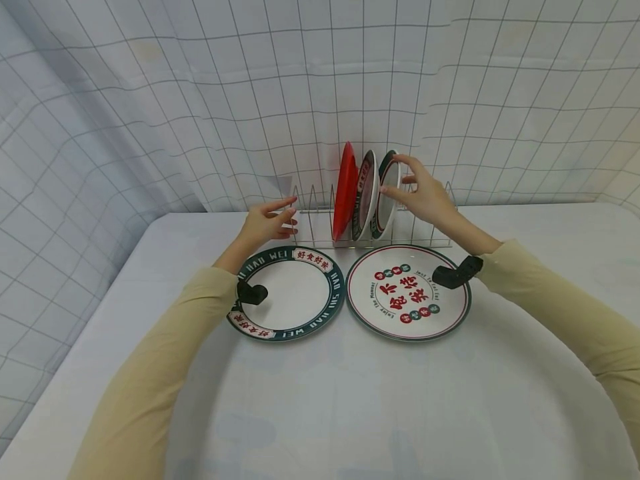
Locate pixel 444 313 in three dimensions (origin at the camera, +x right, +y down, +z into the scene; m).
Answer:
(0.195, 0.127, 0.488)

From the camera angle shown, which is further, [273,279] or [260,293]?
[273,279]

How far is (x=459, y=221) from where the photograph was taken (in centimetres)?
39.3

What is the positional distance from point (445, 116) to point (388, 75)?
135 millimetres

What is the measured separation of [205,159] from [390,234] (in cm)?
38.5

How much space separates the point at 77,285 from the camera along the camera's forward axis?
0.53 m

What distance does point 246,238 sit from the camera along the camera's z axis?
47.3cm

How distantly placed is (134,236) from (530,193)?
0.84 meters

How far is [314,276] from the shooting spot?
0.56 metres

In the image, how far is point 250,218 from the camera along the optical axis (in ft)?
1.73

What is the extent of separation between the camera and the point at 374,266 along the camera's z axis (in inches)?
22.20

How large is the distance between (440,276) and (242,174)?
43.9 centimetres

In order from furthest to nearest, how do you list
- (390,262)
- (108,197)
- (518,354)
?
(108,197) → (390,262) → (518,354)

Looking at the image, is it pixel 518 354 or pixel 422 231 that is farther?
pixel 422 231

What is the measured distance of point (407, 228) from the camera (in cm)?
63.0

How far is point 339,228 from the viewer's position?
1.829 ft

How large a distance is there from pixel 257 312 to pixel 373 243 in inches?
9.75

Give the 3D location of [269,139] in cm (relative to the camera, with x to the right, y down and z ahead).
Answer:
(-9.1, -20.2, 58.4)

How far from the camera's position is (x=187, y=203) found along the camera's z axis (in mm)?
728

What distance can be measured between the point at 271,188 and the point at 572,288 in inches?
21.18

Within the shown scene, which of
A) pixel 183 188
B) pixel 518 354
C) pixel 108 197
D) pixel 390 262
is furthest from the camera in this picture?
pixel 183 188

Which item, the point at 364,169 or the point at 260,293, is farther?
the point at 364,169

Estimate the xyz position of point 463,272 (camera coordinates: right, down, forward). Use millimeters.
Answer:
(180, 45, 391)
